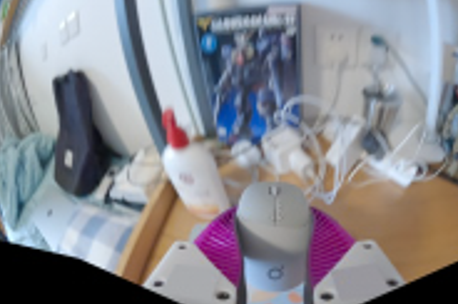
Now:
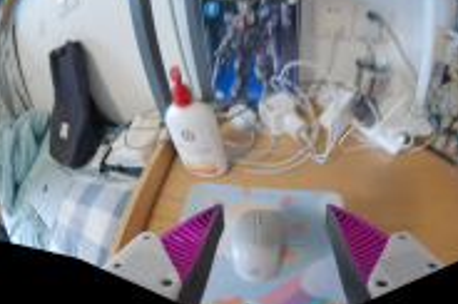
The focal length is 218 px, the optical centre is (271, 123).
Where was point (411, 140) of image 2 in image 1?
[424, 171]
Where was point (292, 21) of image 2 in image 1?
[293, 53]
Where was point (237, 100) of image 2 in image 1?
[241, 137]
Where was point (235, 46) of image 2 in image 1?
[235, 81]
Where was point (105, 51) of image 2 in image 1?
[108, 83]
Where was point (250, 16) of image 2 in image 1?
[248, 49]
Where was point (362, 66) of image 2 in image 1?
[369, 95]
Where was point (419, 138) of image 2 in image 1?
[431, 166]
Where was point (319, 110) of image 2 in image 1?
[326, 146]
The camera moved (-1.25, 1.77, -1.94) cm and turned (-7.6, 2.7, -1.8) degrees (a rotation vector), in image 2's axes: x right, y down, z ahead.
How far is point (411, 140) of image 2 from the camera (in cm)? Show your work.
In image 1: (424, 171)
Lens distortion: too large to triangulate
Estimated depth ≈ 40.1 cm
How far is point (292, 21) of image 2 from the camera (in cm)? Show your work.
In image 1: (293, 53)
Lens distortion: too large to triangulate
Estimated depth ≈ 36.4 cm
